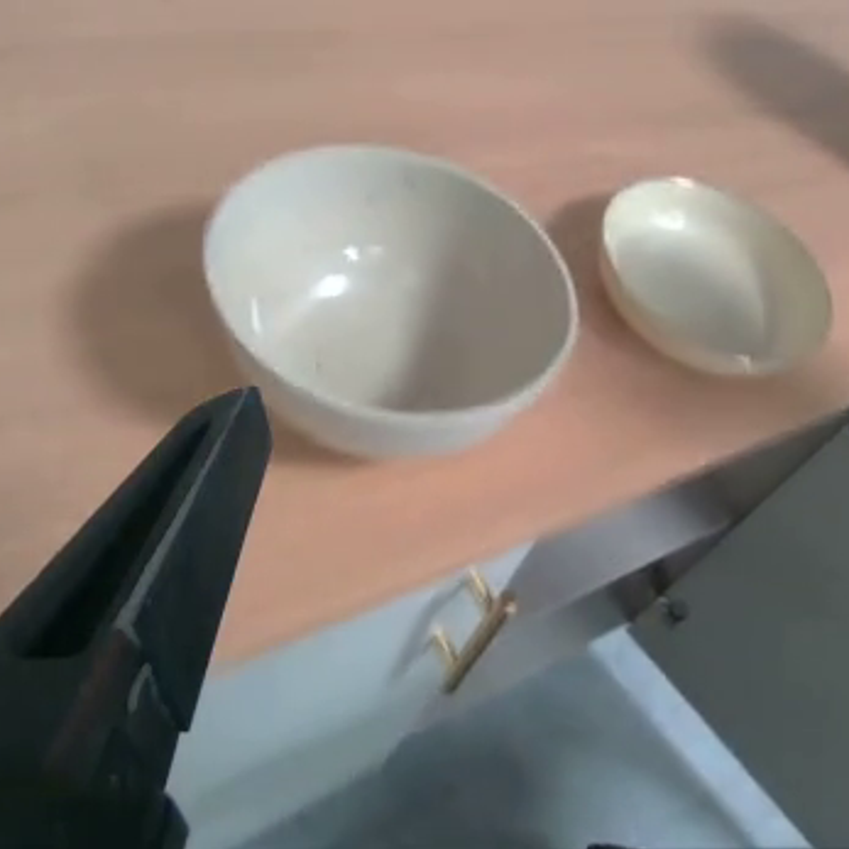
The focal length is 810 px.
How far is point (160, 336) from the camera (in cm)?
34.3
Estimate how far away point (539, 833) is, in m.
1.048
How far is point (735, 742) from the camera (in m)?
1.042
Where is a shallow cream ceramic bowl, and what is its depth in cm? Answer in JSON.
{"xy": [392, 289], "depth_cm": 38.7}
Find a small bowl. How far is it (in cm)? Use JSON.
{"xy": [713, 277], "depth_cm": 48.9}
